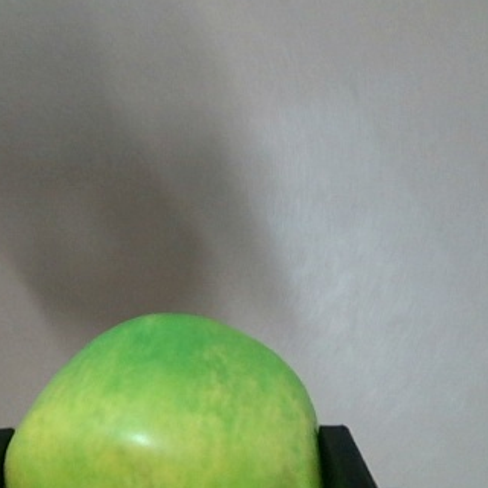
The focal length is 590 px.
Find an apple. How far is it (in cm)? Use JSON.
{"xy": [163, 475], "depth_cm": 11.8}
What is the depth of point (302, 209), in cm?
26.0
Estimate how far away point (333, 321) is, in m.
0.264
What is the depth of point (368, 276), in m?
0.262
